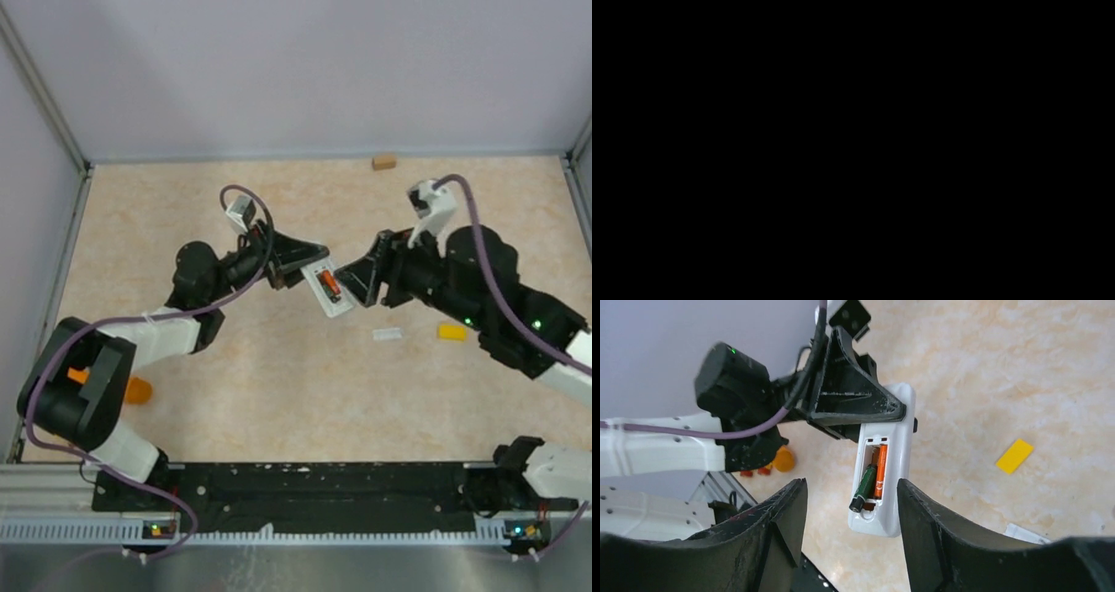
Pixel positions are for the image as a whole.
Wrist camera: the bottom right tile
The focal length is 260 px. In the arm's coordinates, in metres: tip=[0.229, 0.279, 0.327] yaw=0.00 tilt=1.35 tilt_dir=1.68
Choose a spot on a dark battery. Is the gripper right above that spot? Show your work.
Dark battery: at (862, 489)
Going straight down, the gripper lands at: (890, 507)
Offset right in the image: about -0.020 m
Offset up in the image: about 0.015 m
Image right, in the arm's axes = (cos(yaw), sin(yaw)) = (cos(0.00), sin(0.00)) = (1.000, 0.000)
Image up, in the arm's axes = (-sin(yaw), cos(yaw)) = (0.000, 1.000)
Move = offset right * image right + offset up * image up = -0.020 * (1.000, 0.000) + 0.015 * (0.000, 1.000) = (-0.020, 0.015) m
Target = tip + move = (0.229, 0.279) + (-0.020, 0.015) = (0.209, 0.294) m
Distance to move = sqrt((-0.020)^2 + 0.015^2) = 0.025 m
Lined up (within 0.02 m)? 0.025 >= 0.02, so no
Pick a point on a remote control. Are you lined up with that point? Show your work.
Remote control: at (891, 504)
Going straight down, the gripper lands at: (890, 507)
Offset right in the image: about 0.000 m
Offset up in the image: about 0.003 m
Image right, in the arm's axes = (cos(yaw), sin(yaw)) = (cos(0.00), sin(0.00)) = (1.000, 0.000)
Image up, in the arm's axes = (-sin(yaw), cos(yaw)) = (0.000, 1.000)
Move = offset right * image right + offset up * image up = 0.000 * (1.000, 0.000) + 0.003 * (0.000, 1.000) = (0.000, 0.003) m
Target = tip + move = (0.229, 0.279) + (0.000, 0.003) = (0.229, 0.282) m
Distance to move = sqrt(0.000^2 + 0.003^2) = 0.003 m
Lined up (within 0.02 m)? 0.003 < 0.02, so yes
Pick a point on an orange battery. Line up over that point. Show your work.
Orange battery: at (880, 472)
Going straight down, the gripper lands at: (890, 507)
Offset right in the image: about -0.006 m
Offset up in the image: about 0.028 m
Image right, in the arm's axes = (cos(yaw), sin(yaw)) = (cos(0.00), sin(0.00)) = (1.000, 0.000)
Image up, in the arm's axes = (-sin(yaw), cos(yaw)) = (0.000, 1.000)
Move = offset right * image right + offset up * image up = -0.006 * (1.000, 0.000) + 0.028 * (0.000, 1.000) = (-0.006, 0.028) m
Target = tip + move = (0.229, 0.279) + (-0.006, 0.028) = (0.223, 0.307) m
Distance to move = sqrt((-0.006)^2 + 0.028^2) = 0.029 m
Already lined up (within 0.02 m)? 0.029 >= 0.02, so no
